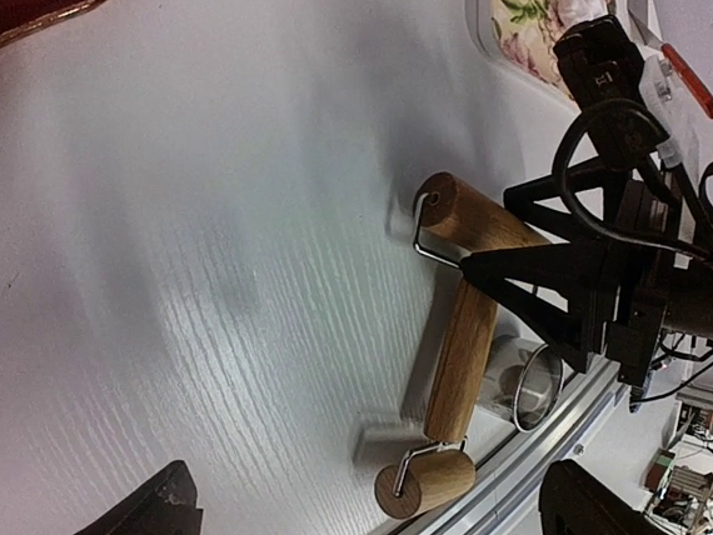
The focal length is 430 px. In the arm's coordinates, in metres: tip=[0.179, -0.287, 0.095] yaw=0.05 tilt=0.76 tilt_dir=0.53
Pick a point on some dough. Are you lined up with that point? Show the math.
Dough: pixel (583, 0)
Where the gripper would land if lowered vertically: (231, 376)
Error right in the image ≈ 0.238 m
Error up in the image ≈ 0.234 m
Image right, in the arm's axes = (cos(yaw), sin(yaw)) = (cos(0.05), sin(0.05)) = (0.999, 0.050)
Image up, in the arm's axes = (-sin(yaw), cos(yaw)) = (-0.050, 0.999)
Move = error right × image right + error up × image up = 0.238 × (0.999, 0.050) + 0.234 × (-0.050, 0.999) = (0.226, 0.246) m
Target = tip + move = (0.179, -0.287) + (0.226, 0.246) = (0.405, -0.041) m
Distance to move = √(0.226² + 0.246²) = 0.334 m
Lined up (within 0.02 m)? 0.334 ≥ 0.02, so no
